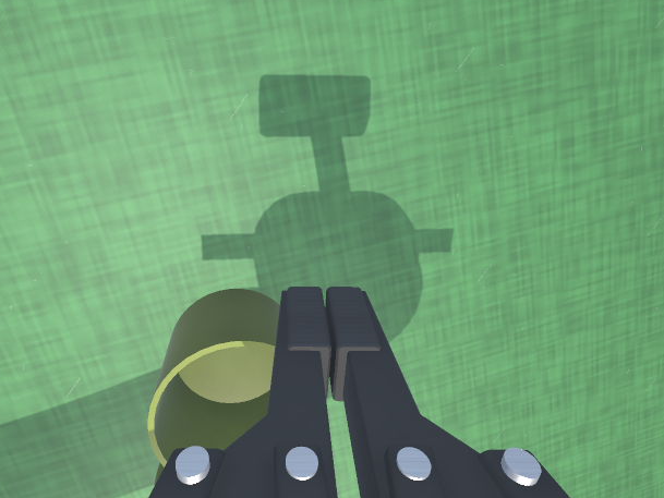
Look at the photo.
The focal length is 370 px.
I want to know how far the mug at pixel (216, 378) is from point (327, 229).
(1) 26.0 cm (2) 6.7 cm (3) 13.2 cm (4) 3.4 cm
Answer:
(3)
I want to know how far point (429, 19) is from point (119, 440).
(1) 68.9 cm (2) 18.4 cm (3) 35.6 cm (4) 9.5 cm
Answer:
(3)
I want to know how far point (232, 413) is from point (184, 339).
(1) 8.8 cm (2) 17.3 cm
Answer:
(1)
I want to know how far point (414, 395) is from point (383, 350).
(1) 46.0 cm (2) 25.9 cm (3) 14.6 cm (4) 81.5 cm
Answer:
(2)
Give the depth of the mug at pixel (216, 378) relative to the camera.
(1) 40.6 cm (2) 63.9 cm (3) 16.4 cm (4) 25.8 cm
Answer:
(4)
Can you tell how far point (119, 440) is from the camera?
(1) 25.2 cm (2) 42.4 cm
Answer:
(1)
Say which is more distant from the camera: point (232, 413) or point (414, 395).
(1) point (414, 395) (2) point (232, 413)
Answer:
(1)
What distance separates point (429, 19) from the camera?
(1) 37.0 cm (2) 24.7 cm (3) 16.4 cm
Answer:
(2)
